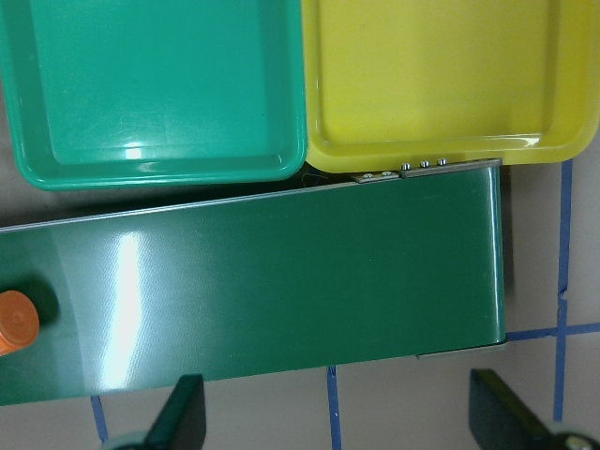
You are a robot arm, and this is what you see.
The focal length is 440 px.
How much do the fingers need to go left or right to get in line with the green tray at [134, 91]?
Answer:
6.3 in to the left to line up with the green tray at [134, 91].
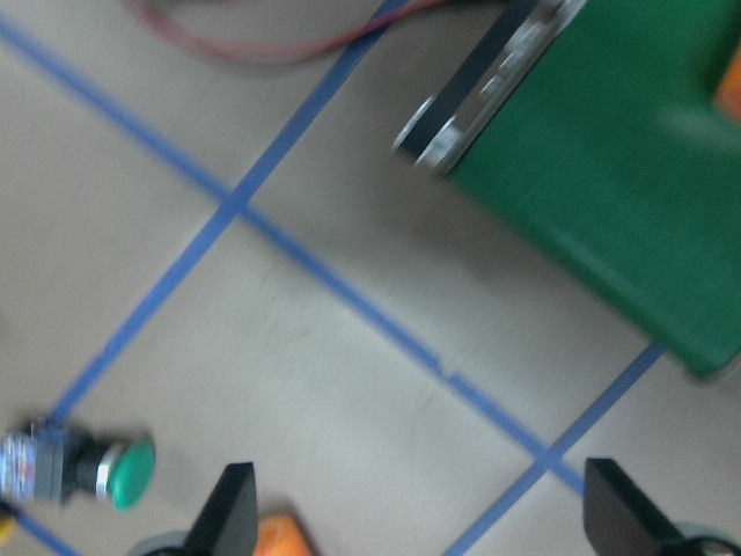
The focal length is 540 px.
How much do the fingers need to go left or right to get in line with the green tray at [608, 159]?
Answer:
3.4 in to the right to line up with the green tray at [608, 159].
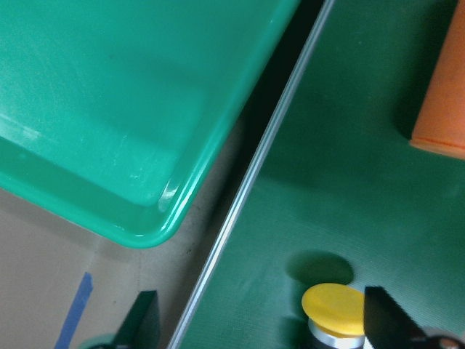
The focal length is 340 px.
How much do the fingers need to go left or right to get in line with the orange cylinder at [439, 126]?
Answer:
3.7 in to the right to line up with the orange cylinder at [439, 126].
